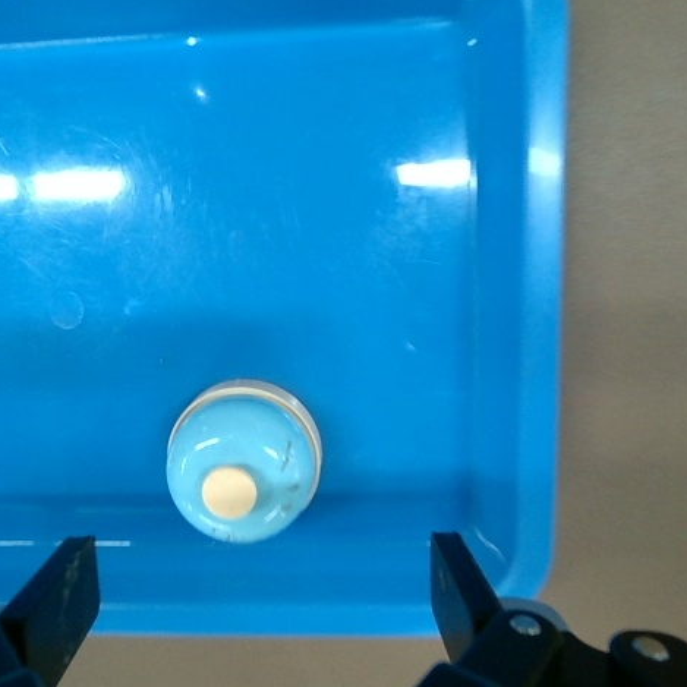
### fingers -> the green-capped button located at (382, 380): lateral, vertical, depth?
No green-capped button in view, so I can't say.

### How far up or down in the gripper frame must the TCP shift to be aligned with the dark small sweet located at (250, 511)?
The camera can't see the dark small sweet from here.

